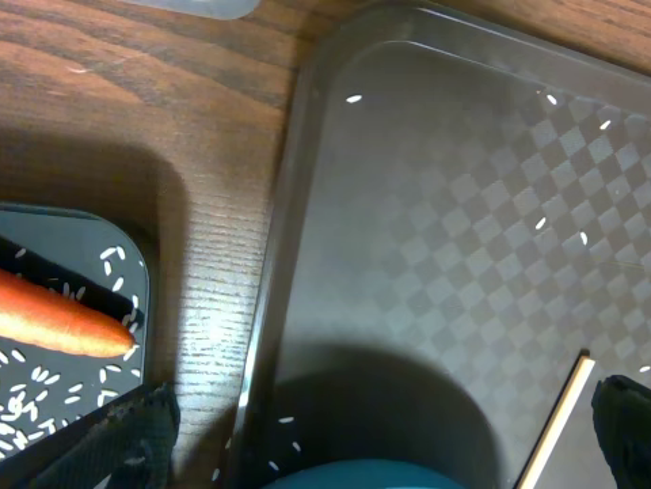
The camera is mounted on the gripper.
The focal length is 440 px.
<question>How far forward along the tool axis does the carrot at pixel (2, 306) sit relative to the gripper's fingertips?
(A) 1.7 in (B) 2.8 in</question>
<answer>B</answer>
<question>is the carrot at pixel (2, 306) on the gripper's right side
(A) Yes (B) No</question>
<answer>B</answer>
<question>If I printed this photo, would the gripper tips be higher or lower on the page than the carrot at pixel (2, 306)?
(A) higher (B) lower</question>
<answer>B</answer>
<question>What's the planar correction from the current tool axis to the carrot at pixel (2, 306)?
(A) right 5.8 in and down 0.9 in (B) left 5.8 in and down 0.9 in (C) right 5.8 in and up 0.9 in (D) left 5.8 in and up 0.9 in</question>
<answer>B</answer>
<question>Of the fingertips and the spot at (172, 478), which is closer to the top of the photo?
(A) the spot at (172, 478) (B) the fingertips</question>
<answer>B</answer>
